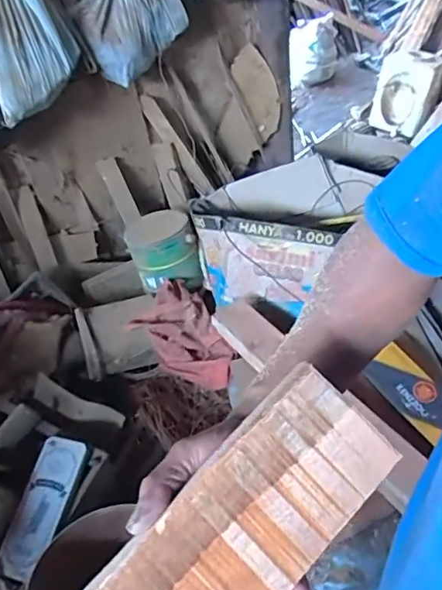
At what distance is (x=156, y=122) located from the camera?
1.48 meters

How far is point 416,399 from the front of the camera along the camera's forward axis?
1059mm

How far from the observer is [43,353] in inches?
54.66

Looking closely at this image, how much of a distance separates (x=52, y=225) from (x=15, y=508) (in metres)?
0.73

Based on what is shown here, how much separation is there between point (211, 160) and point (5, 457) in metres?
1.02

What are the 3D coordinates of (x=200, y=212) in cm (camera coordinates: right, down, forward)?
(-5.3, -22.4, 139.3)

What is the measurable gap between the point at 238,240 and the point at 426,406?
56.3 centimetres

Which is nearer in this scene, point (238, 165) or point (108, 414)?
point (108, 414)

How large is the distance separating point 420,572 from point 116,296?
136.3cm

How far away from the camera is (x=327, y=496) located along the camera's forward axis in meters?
0.33

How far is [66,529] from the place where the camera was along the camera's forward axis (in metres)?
1.07

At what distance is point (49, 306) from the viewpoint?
1.45 metres

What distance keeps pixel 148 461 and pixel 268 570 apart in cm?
100.4

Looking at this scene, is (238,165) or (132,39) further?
(238,165)

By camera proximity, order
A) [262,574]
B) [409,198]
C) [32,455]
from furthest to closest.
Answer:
[32,455] > [409,198] > [262,574]

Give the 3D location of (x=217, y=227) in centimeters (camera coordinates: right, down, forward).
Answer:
(-0.7, -17.2, 129.9)

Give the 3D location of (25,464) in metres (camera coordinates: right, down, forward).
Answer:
(-0.427, 0.368, 1.184)

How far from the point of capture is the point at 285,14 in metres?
1.44

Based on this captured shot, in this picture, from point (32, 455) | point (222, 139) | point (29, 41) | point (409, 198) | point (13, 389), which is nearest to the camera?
point (409, 198)

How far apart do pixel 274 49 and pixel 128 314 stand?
2.912 feet

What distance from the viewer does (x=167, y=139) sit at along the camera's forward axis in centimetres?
154.0

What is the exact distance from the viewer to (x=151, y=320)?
1332 millimetres
